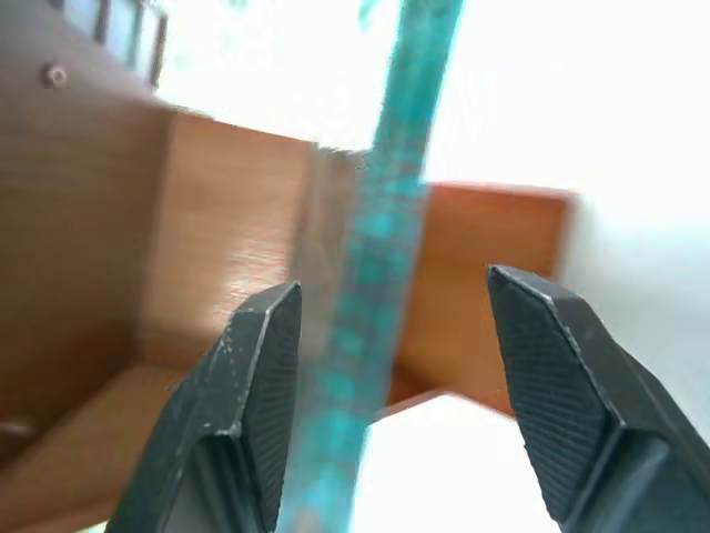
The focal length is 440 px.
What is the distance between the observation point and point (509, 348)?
93 millimetres

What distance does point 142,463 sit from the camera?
58 mm

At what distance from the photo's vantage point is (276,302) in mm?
83

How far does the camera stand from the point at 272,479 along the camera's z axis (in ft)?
0.240

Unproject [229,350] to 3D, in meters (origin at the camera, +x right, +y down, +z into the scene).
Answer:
(-0.020, 0.013, 0.070)

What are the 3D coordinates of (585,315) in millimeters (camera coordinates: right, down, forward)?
(39, 8, 74)

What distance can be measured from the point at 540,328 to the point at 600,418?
0.76 inches

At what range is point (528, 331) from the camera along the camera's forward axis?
0.269 ft

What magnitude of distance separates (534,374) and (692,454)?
0.026 metres

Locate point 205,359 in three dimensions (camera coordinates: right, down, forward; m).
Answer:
(-0.024, 0.015, 0.071)

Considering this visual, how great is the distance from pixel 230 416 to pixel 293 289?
1.61 inches

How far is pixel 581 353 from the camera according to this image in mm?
66

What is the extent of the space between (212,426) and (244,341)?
0.016m

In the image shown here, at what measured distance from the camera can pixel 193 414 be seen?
0.201 feet

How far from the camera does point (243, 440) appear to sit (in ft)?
0.200

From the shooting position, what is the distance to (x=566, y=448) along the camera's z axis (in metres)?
0.069
